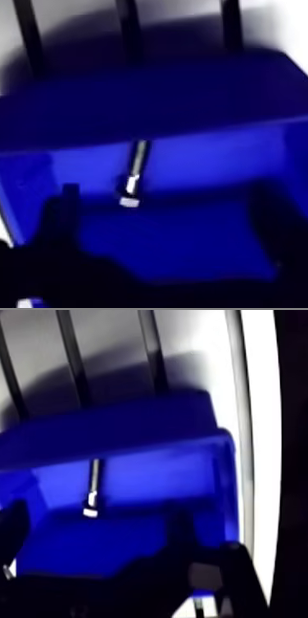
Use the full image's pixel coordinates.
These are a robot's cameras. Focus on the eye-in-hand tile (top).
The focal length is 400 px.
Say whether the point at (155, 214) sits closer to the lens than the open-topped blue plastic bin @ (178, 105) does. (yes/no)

No.

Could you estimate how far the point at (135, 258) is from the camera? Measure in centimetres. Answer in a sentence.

Its depth is about 21.0 centimeters.

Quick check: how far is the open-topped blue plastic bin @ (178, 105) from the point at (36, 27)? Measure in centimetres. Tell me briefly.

About 9.3 centimeters apart.

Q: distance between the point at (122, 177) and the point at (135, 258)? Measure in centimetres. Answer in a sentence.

It comes to 4.9 centimeters.

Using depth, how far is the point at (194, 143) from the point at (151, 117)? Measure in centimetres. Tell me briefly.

Roughly 7.9 centimeters.

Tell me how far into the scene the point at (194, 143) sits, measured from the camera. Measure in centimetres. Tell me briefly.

Looks like 22.2 centimeters.

